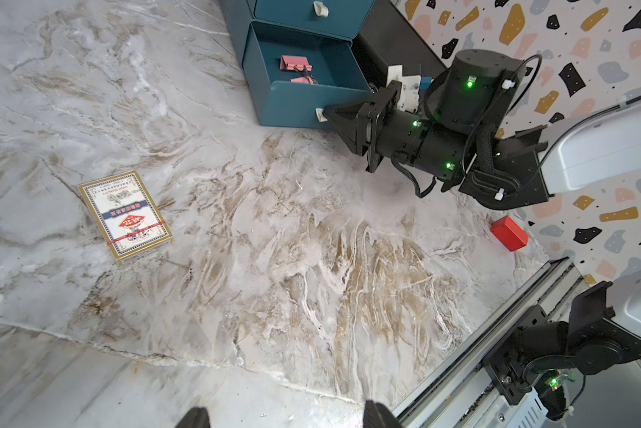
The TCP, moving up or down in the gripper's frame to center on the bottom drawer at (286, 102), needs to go 9 centimetres up.
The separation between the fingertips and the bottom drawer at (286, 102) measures 40 centimetres.
